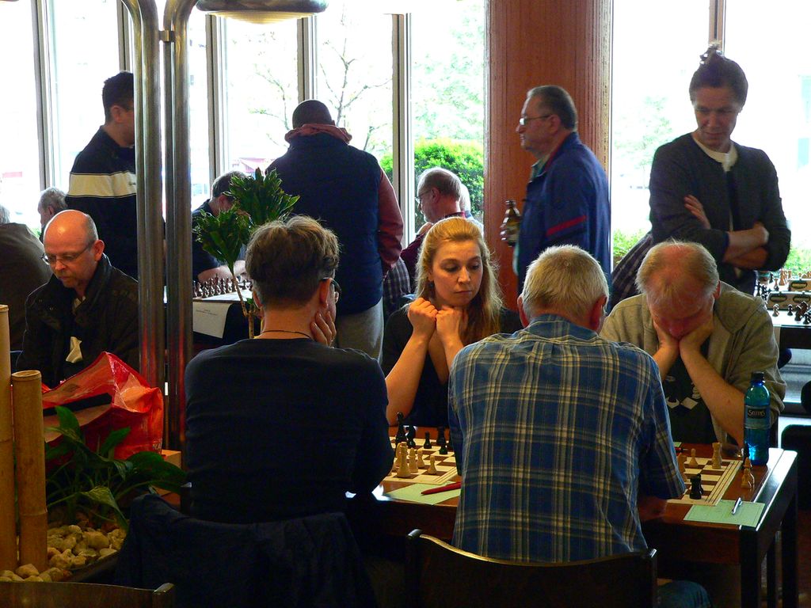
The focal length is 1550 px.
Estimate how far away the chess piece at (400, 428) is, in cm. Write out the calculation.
Endpoints: (400, 412), (400, 442)
Real size ≈ 8.3 cm
Size in the image = 442 - 412 = 30 px
Depth = focal length * real size / size in the image = 1550 * 8.3 / 30 = 428.8 cm
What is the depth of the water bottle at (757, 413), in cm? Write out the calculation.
Endpoints: (757, 372), (757, 465)
Real size ≈ 24.0 cm
Size in the image = 465 - 372 = 93 px
Depth = focal length * real size / size in the image = 1550 * 24.0 / 93 = 400.0 cm
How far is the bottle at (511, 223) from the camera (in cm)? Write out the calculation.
Endpoints: (514, 200), (507, 244)
Real size ≈ 16.8 cm
Size in the image = sqrt((514 - 507)^2 + (244 - 200)^2) = 45 px
Depth = focal length * real size / size in the image = 1550 * 16.8 / 45 = 578.7 cm
